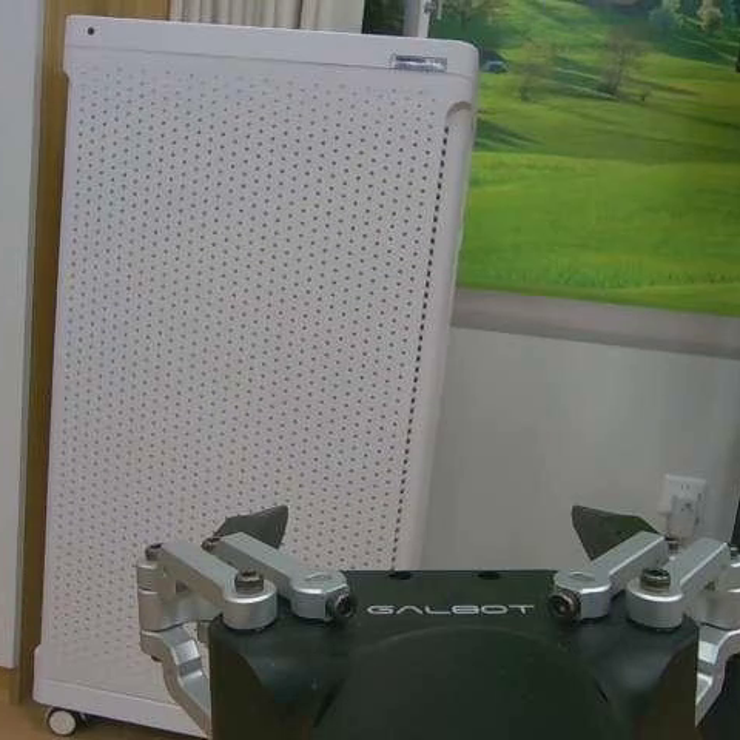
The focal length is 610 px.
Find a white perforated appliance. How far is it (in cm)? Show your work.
Position in the image: (250, 355)
Opposite edges: (55, 369), (440, 391)
Size in pixels = √((440 - 55)² + (391 - 369)²) = 386 px
Actual size ≈ 55.1 cm
Distance from the camera = focal length · actual size / size in pixels = 610 · 55.1 / 386 = 87.1 cm
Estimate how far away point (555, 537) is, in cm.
132.3
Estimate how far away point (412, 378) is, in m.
0.799
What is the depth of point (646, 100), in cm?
119.3
